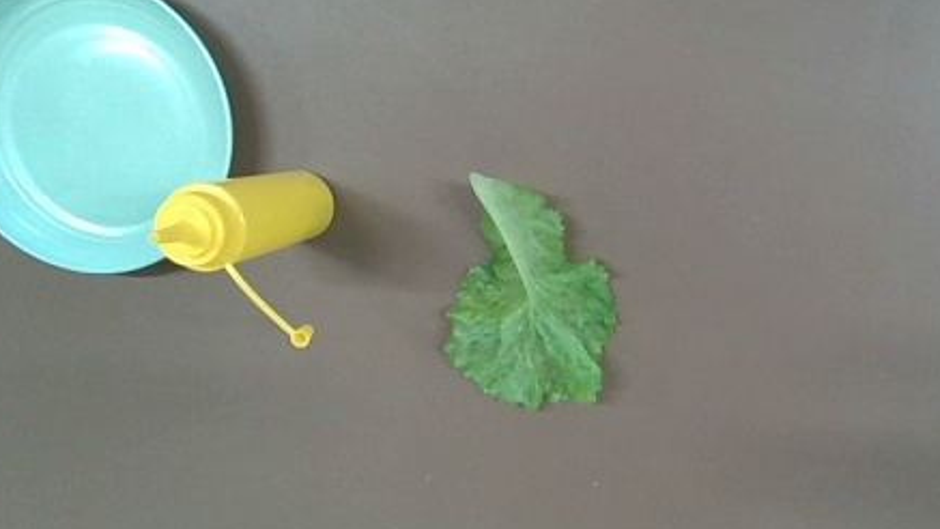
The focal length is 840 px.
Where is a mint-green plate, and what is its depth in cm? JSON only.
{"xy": [82, 104], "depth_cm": 56.2}
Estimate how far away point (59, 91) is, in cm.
56.1
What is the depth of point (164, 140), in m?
0.563
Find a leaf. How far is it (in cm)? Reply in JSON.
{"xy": [532, 317], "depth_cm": 56.0}
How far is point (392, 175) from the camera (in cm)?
56.7
